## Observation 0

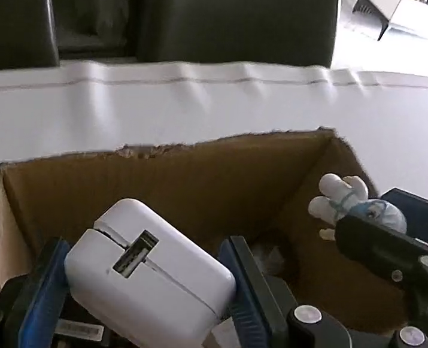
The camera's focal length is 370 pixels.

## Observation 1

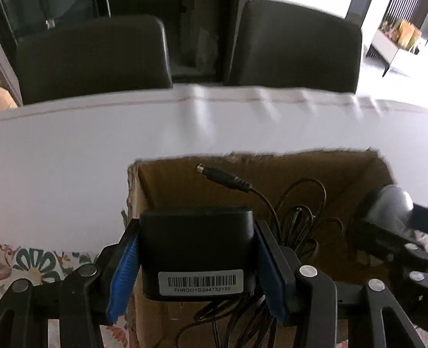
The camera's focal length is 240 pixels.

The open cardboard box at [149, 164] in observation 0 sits twenty-one centimetres from the camera.
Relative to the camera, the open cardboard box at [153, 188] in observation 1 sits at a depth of twenty centimetres.
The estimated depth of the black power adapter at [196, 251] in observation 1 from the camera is ten centimetres.
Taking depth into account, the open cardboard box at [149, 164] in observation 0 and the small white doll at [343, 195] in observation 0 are eleven centimetres apart.
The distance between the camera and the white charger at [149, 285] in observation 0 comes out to nine centimetres.
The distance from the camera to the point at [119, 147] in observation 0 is thirty-nine centimetres.
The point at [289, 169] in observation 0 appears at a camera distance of twenty-eight centimetres.
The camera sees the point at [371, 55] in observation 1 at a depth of two hundred centimetres.
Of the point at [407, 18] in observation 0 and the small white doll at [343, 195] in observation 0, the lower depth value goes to the small white doll at [343, 195] in observation 0.
